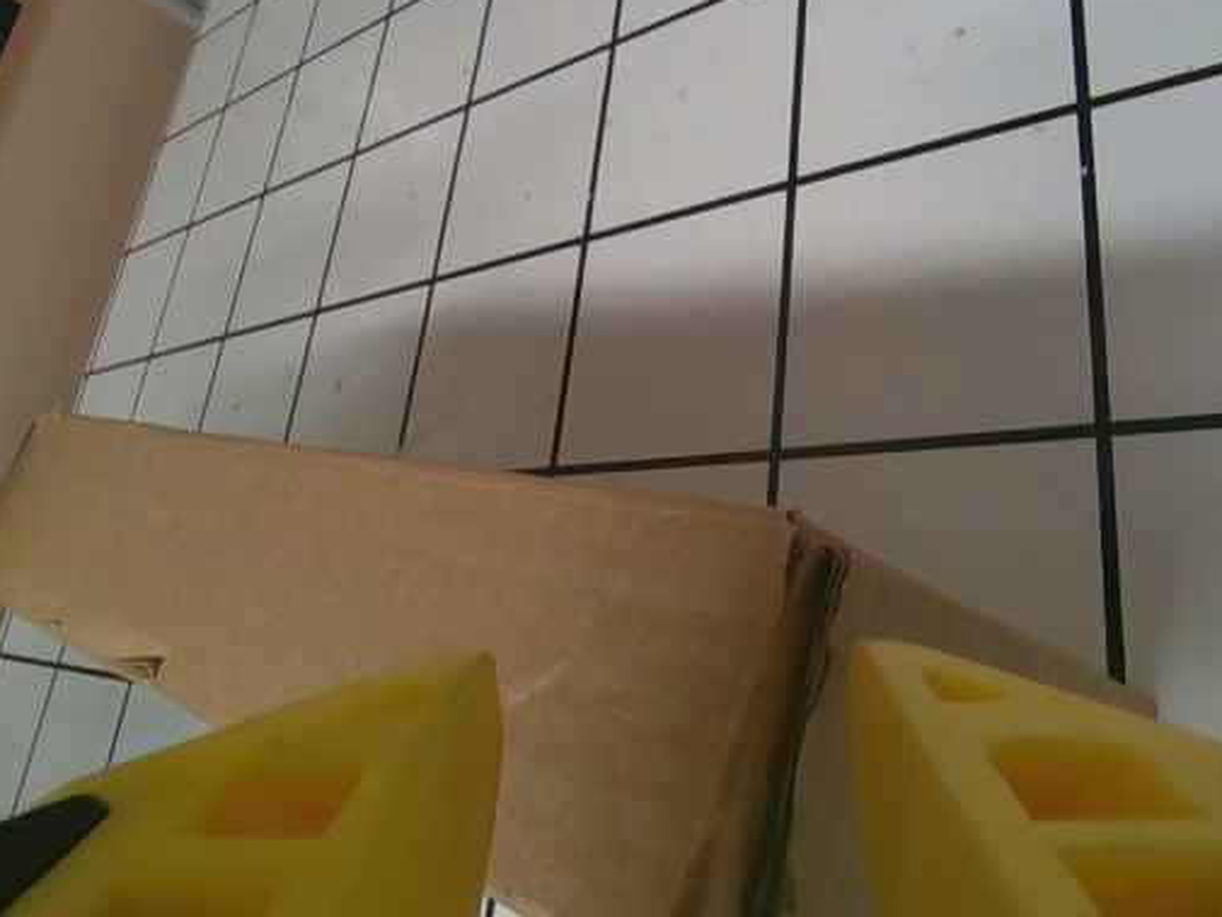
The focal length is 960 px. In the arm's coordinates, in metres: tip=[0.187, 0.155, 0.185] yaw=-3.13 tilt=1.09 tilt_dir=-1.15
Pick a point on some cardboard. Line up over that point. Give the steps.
Cardboard: pixel (250, 577)
Where the gripper would land: (761, 713)
Error right in the image ≈ -0.110 m
Error up in the image ≈ 0.032 m
Image right, in the arm's axes = (cos(yaw), sin(yaw)) = (cos(-3.13), sin(-3.13)) = (-1.000, -0.012)
Image up, in the arm's axes = (-sin(yaw), cos(yaw)) = (0.012, -1.000)
Move = error right × image right + error up × image up = -0.110 × (-1.000, -0.012) + 0.032 × (0.012, -1.000) = (0.110, -0.031) m
Target = tip + move = (0.187, 0.155) + (0.110, -0.031) = (0.297, 0.124) m
Length of the move = √(0.110² + (-0.031)²) = 0.114 m
Lined up already (within 0.02 m)? 0.114 ≥ 0.02, so no
